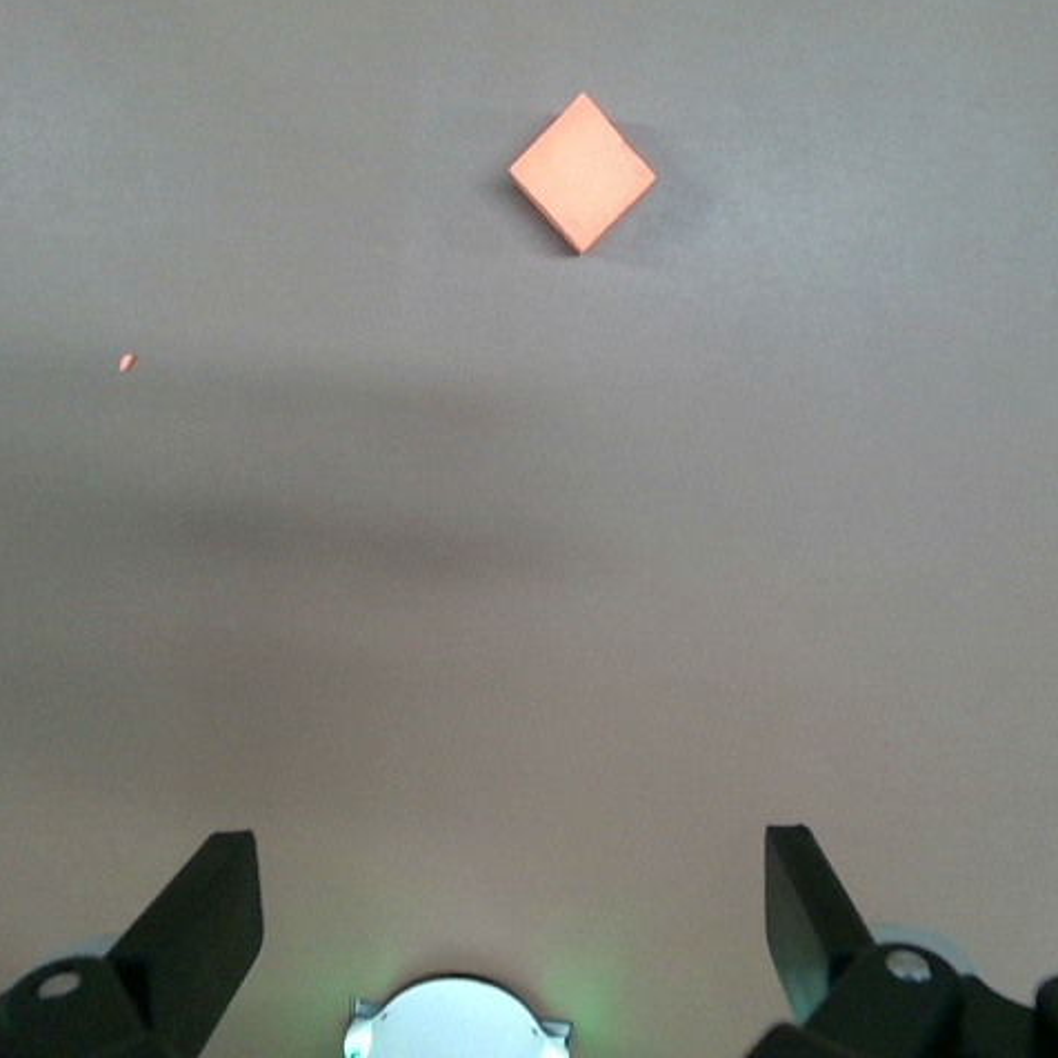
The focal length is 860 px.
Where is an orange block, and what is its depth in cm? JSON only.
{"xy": [583, 174], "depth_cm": 50.2}
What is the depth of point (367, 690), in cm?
64.5
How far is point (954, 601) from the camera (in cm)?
62.0
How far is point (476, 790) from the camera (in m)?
0.667
